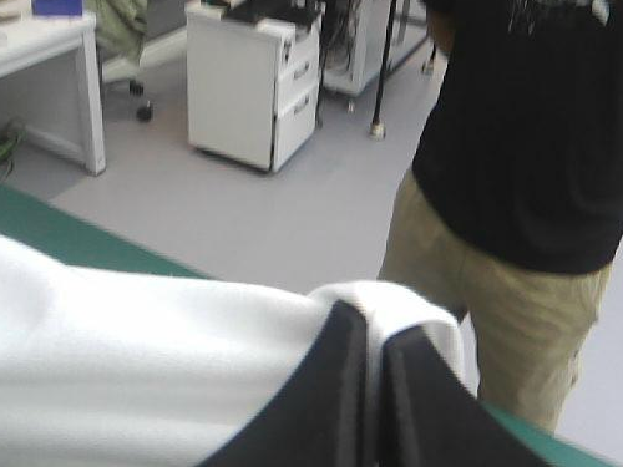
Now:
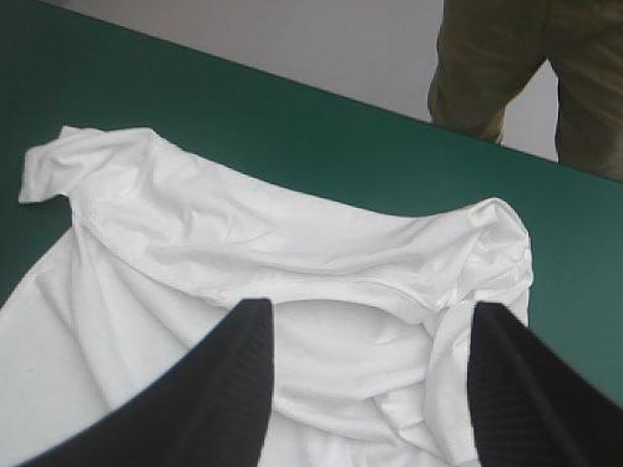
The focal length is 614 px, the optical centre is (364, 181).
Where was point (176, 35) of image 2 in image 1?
[144, 245]
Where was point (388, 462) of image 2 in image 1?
out of view
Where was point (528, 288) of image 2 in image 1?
out of view
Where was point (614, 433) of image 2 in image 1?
on the gripper
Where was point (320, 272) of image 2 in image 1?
out of view
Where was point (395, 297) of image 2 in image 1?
out of view
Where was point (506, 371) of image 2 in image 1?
on the gripper
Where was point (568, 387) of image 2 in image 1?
on the gripper
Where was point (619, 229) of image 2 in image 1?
out of view
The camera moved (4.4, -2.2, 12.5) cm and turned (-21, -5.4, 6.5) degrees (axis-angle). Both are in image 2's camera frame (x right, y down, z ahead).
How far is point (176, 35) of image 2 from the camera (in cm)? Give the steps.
Match in image 1: (144, 245)
Lens distortion: small
Corrected for the turn = (144, 245) rotated by (21, 5.4, -6.5) degrees = (199, 39)
Disparity in x = 199 - 176 = 23 px
Pixels from centre = 199 - 364 = -165 px
Depth = (focal length × move right - pixels from centre × move ahead) / disparity = (614 × 4.4 - (-165) × 12.5) / 23 = (2701.6 - (-2062.5)) / 23 = 4764.1 / 23 = 207.1 cm
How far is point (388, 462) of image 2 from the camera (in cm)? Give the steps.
Match in image 1: out of view, so can't triangulate
Depth by eye ≈ 48.6 cm
